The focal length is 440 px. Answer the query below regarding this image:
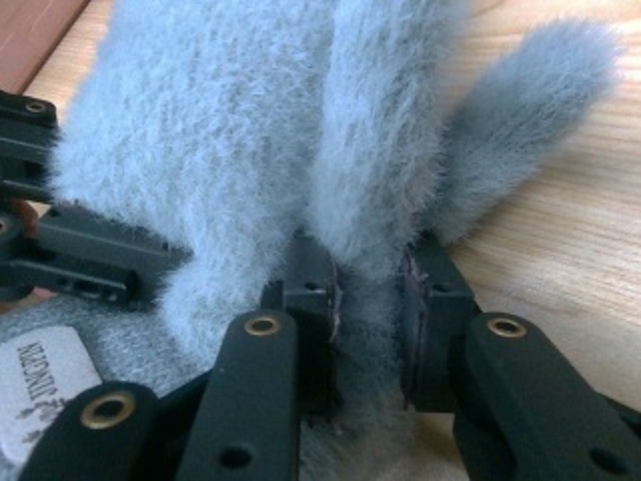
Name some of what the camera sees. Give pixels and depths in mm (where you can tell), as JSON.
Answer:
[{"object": "glove", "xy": [223, 121], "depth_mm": 82}, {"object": "label", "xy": [43, 377]}]

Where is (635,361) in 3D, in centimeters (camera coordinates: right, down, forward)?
(6.7, 2.6, 9.3)

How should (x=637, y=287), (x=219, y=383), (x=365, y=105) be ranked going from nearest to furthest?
(x=219, y=383), (x=365, y=105), (x=637, y=287)

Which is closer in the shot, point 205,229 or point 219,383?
point 219,383

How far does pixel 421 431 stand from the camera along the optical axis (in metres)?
0.088

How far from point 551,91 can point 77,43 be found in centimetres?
26.8

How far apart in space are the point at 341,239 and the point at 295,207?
0.038ft

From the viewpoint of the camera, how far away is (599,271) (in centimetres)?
10.2

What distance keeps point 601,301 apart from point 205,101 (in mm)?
97

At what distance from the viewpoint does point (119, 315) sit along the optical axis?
0.093 meters

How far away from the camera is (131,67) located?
9.3cm

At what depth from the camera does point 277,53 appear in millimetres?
81

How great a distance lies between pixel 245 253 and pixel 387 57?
45 millimetres

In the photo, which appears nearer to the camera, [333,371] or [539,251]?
[333,371]

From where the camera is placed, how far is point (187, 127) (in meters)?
0.082

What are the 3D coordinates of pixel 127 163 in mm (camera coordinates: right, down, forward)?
(-44, -18, 99)

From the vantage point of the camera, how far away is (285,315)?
7.2 centimetres

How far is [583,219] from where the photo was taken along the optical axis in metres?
0.108
